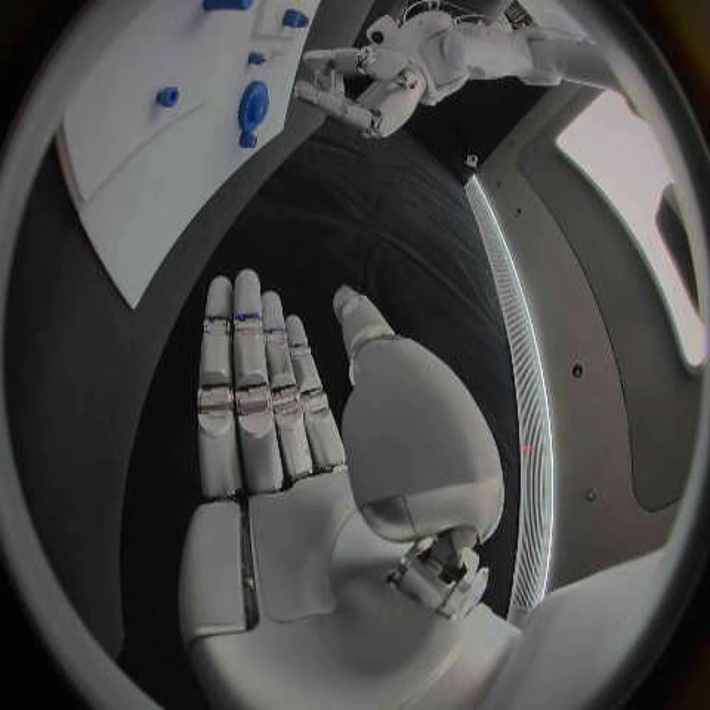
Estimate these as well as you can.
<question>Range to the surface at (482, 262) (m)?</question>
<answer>1.503 metres</answer>
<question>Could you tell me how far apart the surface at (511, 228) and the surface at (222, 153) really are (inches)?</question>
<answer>90.5 inches</answer>
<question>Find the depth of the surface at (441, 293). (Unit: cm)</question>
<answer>104.5 centimetres</answer>
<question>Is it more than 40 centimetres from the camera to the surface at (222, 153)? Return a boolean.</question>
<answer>False</answer>
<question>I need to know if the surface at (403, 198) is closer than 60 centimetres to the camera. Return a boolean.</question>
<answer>False</answer>
